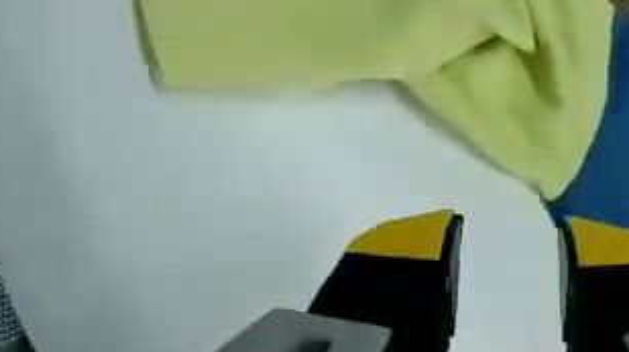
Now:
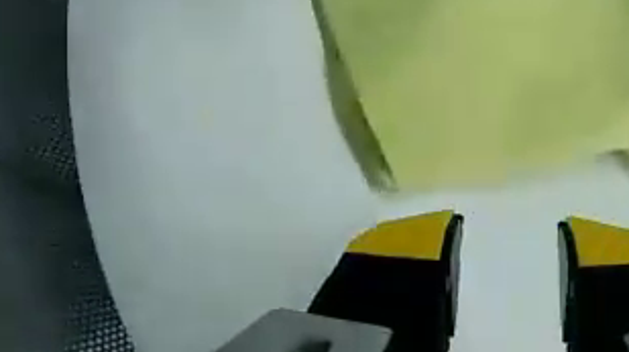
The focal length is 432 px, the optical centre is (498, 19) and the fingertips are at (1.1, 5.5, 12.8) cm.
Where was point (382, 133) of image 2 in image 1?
[157, 37]
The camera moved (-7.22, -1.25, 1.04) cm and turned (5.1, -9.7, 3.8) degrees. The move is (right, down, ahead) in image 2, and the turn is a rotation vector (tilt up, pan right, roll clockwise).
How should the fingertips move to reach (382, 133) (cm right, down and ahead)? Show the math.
In image 1: (157, 37)
Lens distortion: too large to triangulate
Depth ≈ 14.3 cm
Right of the camera ≈ -4.0 cm
Down from the camera ≈ 4.0 cm
From the fingertips = (right, down, depth) - fingertips = (-4.0, 4.0, 14.3) - (1.1, 5.5, 12.8) = (-5.1, -1.5, 1.5) cm
Between the fingers? no
